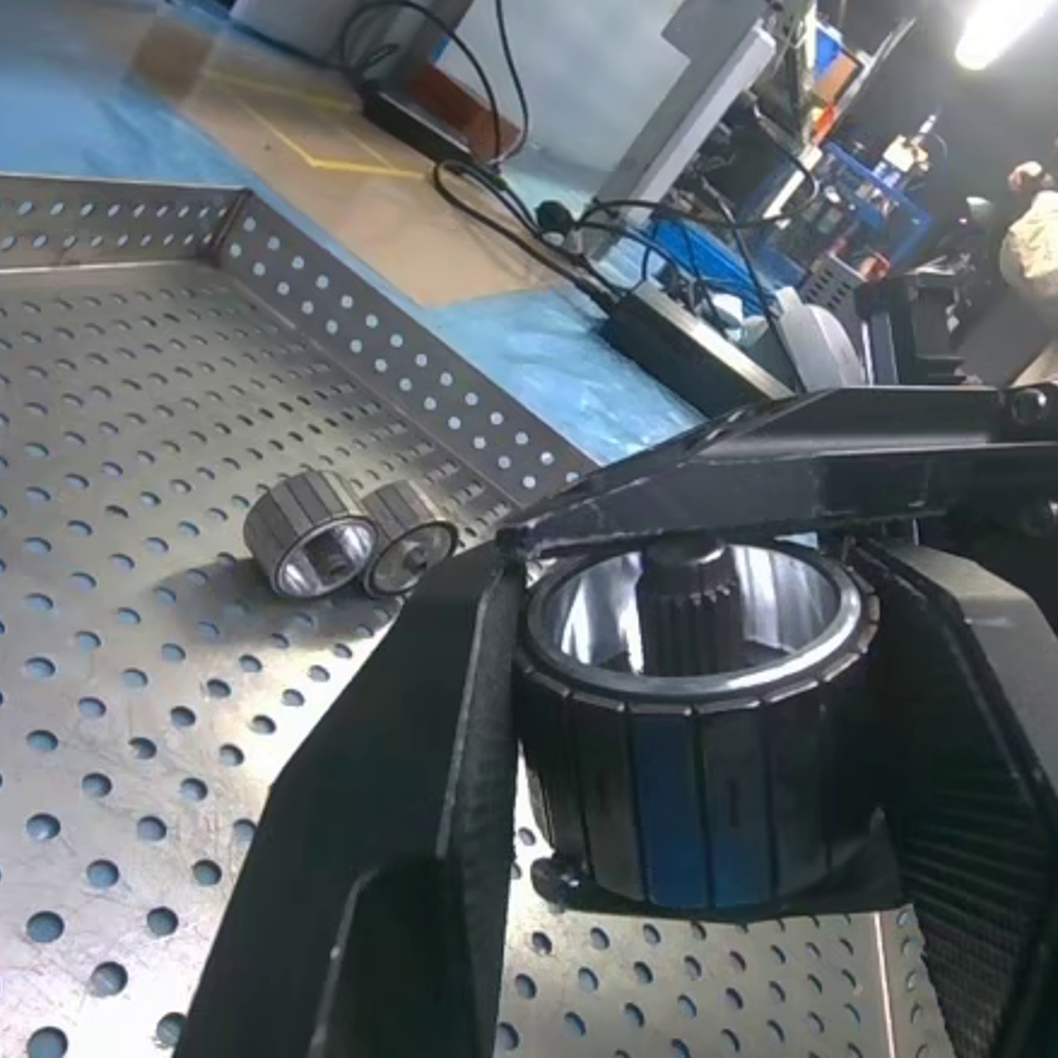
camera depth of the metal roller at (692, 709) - 7.5 cm
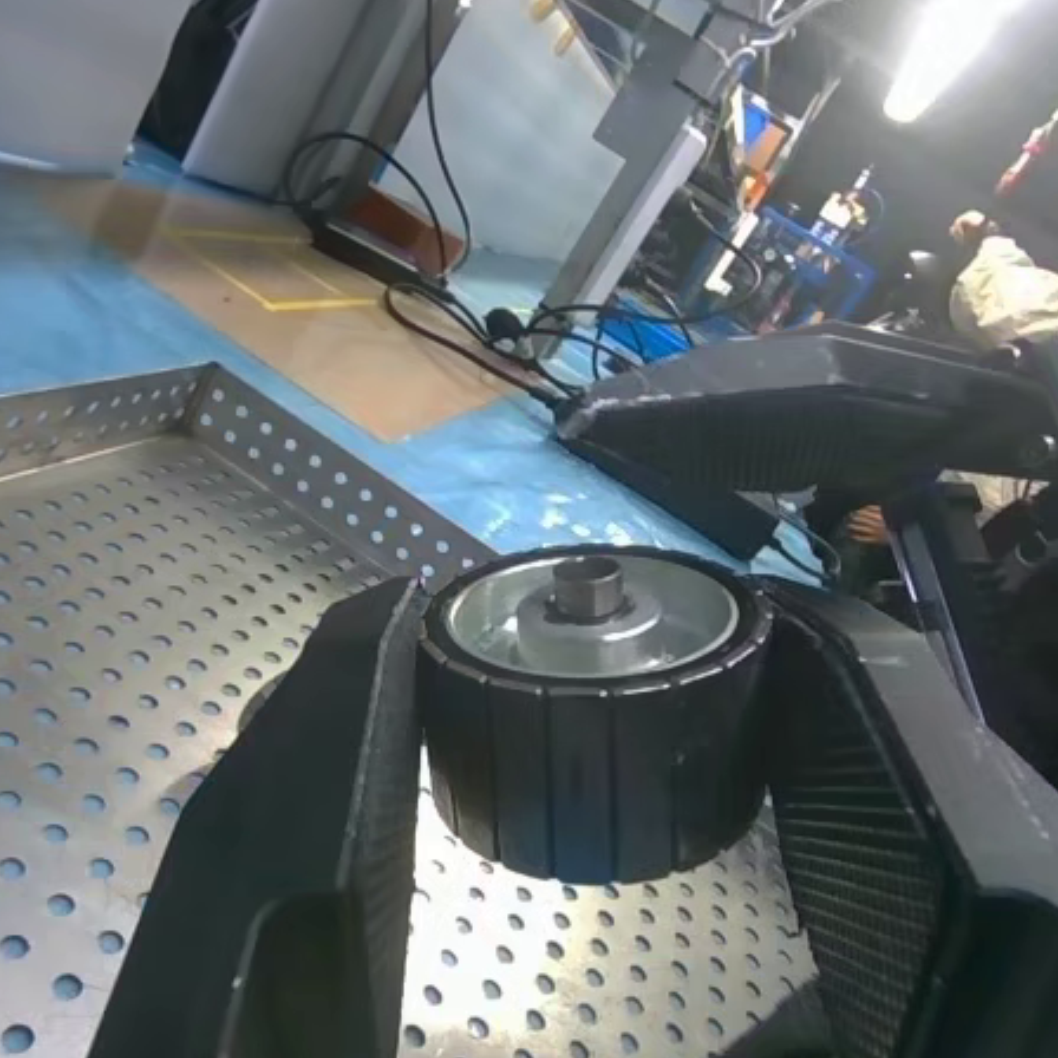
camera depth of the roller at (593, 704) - 8.5 cm
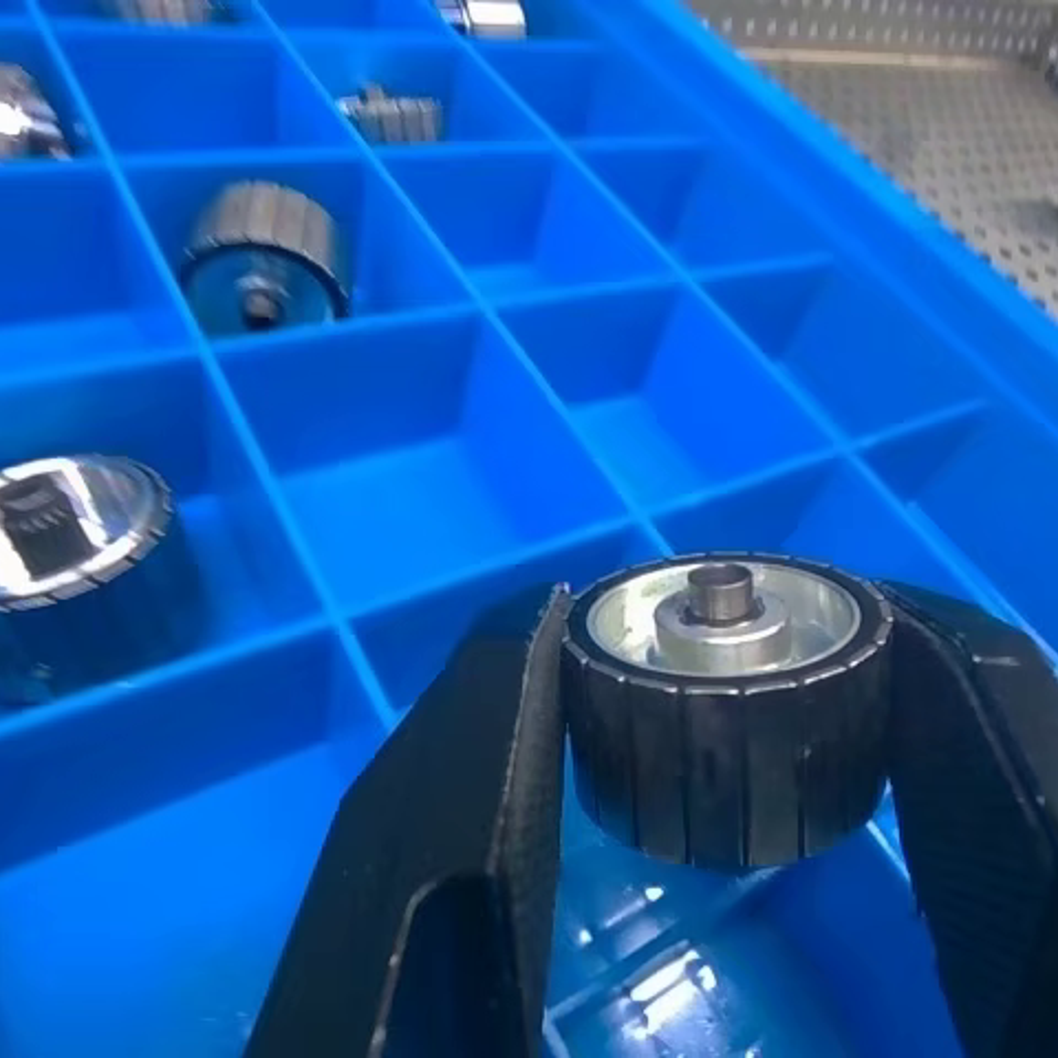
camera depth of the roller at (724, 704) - 7.5 cm
